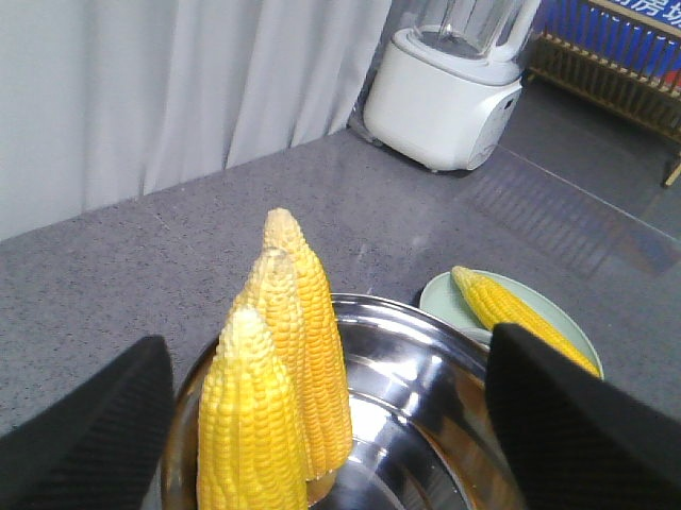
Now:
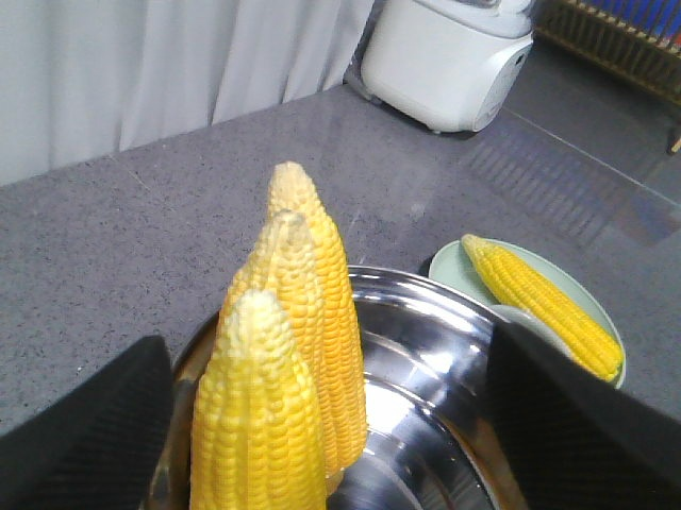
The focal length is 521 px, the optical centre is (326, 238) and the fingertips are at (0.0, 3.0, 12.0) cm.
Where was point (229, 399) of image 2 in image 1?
[225, 391]
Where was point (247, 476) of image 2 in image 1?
[239, 451]
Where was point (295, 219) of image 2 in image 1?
[279, 254]
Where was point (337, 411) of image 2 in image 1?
[323, 418]
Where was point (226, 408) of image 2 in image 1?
[223, 397]
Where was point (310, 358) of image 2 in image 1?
[293, 366]
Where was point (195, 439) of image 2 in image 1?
[201, 425]
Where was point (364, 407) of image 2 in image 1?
[348, 417]
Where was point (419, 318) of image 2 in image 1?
[398, 339]
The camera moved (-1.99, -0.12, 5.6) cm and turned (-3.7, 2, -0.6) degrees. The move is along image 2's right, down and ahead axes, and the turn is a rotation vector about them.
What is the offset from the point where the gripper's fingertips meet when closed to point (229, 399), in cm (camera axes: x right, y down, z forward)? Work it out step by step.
Match in image 1: (225, 391)
Lens distortion: small
With the camera's turn undone = (225, 391) rotated by (3.7, -2, 0.6) degrees = (206, 355)
Disparity in y = 355 − 399 = -44 px
Pixels from centre = 355 − 238 = 117 px
Depth = (focal length × move down − pixels from centre × move ahead) / disparity = (521 × (-0.12) − 117 × 5.6) / (-44) = (-62.52 − 655.2) / (-44) = -717.72 / (-44) = 16.3 cm
Right of the camera = (x − centre x) × depth / focal length = (229 − 326) × 16.3 / 521 = -3.0 cm
Down from the camera = (y − centre y) × depth / focal length = (399 − 238) × 16.3 / 521 = 5.0 cm
From the fingertips = (right, down, depth) − fingertips = (-3.0, 5.0, 16.3) − (0.0, 3.0, 12.0) = (-3.0, 2.0, 4.3) cm
Between the fingers? no
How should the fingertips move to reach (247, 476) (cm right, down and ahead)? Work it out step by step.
Match in image 1: (239, 451)
Lens distortion: small
With the camera's turn undone = (239, 451) rotated by (3.7, -2, 0.6) degrees = (220, 413)
Disparity in y = 413 − 476 = -63 px
Pixels from centre = 413 − 238 = 175 px
Depth = (focal length × move down − pixels from centre × move ahead) / disparity = (521 × (-0.12) − 175 × 5.6) / (-63) = (-62.52 − 980) / (-63) = -1042.52 / (-63) = 16.5 cm
Right of the camera = (x − centre x) × depth / focal length = (247 − 326) × 16.5 / 521 = -2.5 cm
Down from the camera = (y − centre y) × depth / focal length = (476 − 238) × 16.5 / 521 = 7.5 cm
From the fingertips = (right, down, depth) − fingertips = (-2.5, 7.5, 16.5) − (0.0, 3.0, 12.0) = (-2.5, 4.5, 4.5) cm
Between the fingers? no
